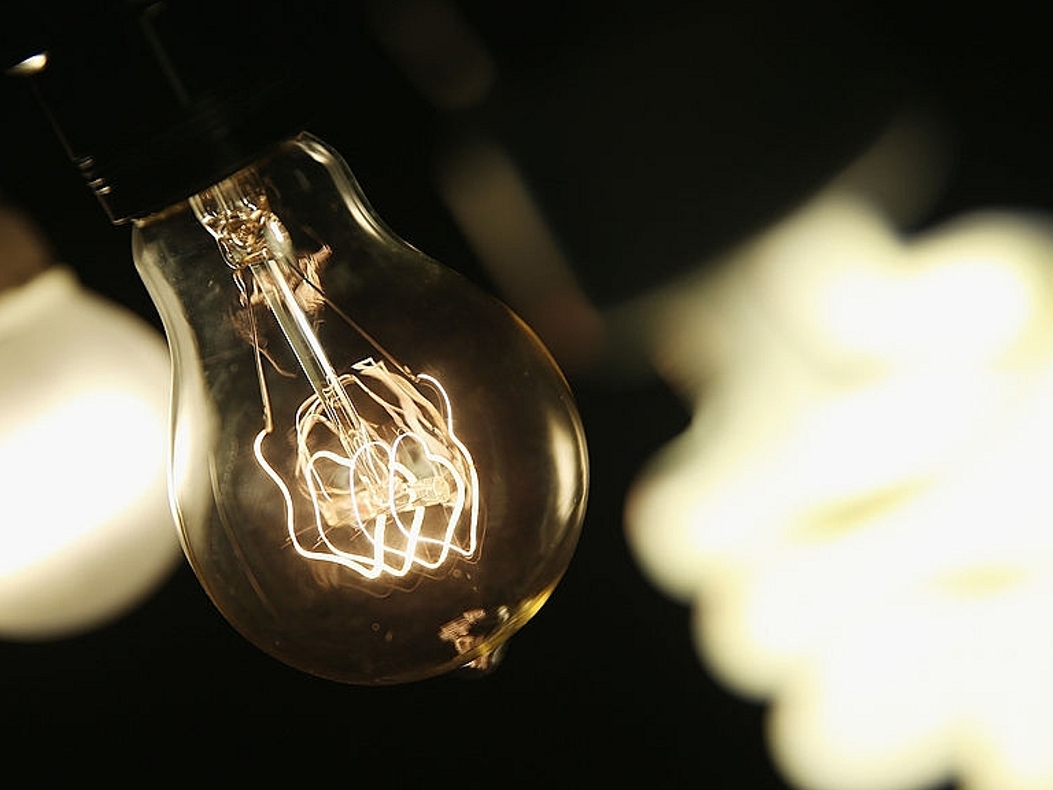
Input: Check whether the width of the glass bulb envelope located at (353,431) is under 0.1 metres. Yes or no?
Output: Yes
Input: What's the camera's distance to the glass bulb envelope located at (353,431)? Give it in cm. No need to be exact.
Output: About 29 centimetres
